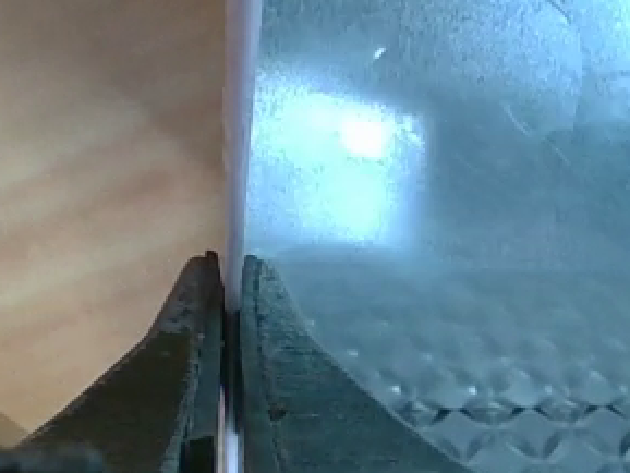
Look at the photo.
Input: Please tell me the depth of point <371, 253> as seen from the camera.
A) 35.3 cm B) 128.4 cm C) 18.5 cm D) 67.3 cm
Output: C
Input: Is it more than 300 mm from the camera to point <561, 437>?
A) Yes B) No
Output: B
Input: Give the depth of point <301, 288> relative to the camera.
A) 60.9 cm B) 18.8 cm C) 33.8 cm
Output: B
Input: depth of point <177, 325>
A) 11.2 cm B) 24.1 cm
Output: A
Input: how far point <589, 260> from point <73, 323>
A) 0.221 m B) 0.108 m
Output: B
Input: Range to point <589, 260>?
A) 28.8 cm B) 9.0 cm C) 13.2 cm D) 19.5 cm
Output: D
